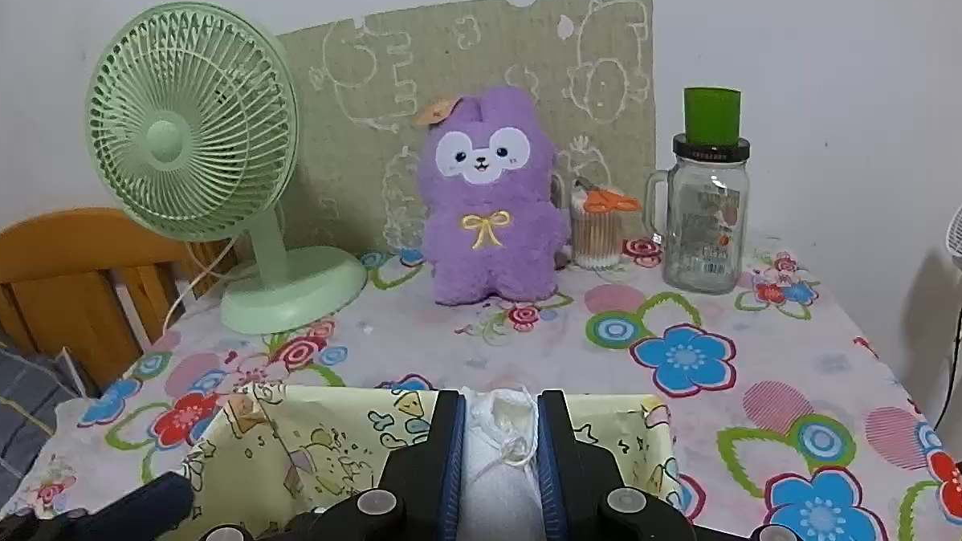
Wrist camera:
Question: Does the purple plush toy @ (495, 233) measure over 5 centimeters across?
(A) Yes (B) No
Answer: A

Question: Someone wants to drag the purple plush toy @ (495, 233) to the green fan @ (191, 103). Do they drag it right or left in the picture?
(A) left (B) right
Answer: A

Question: Image question: is the purple plush toy @ (495, 233) up or down from the green fan @ (191, 103)?
(A) down (B) up
Answer: A

